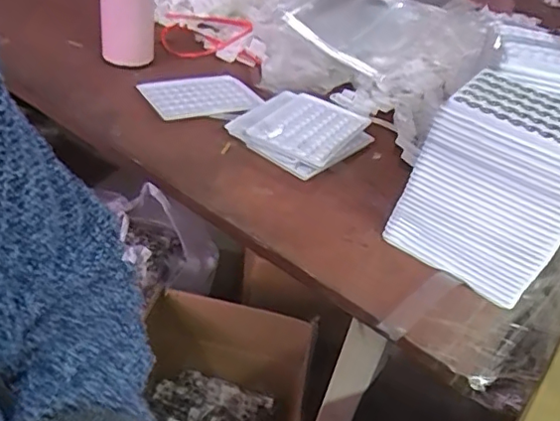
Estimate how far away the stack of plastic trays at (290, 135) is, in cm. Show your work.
Edges: (224, 125), (373, 140)
Real size ≈ 16.9 cm
Apparent size = √((373 - 224)² + (140 - 125)²) = 150 px
Focal length ≈ 580 px
Depth = focal length · real size / apparent size = 580 · 16.9 / 150 = 65.3 cm
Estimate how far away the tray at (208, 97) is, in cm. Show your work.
Edges: (136, 86), (263, 102)
Real size ≈ 15.4 cm
Apparent size = √((263 - 136)² + (102 - 86)²) = 128 px
Depth = focal length · real size / apparent size = 580 · 15.4 / 128 = 69.8 cm
